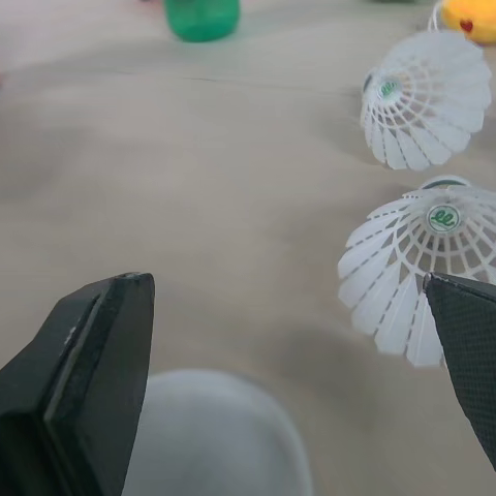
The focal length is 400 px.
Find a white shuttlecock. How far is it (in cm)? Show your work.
Position in the image: (427, 95)
Edges: (425, 32), (425, 167)
Span in the image = 167 - 32 = 135 px
Physical span ≈ 6.5 cm
Distance from the camera = focal length · physical span / span in the image = 400 · 6.5 / 135 = 19.3 cm
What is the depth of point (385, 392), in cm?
11.2
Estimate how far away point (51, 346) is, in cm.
6.2
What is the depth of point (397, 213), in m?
0.143
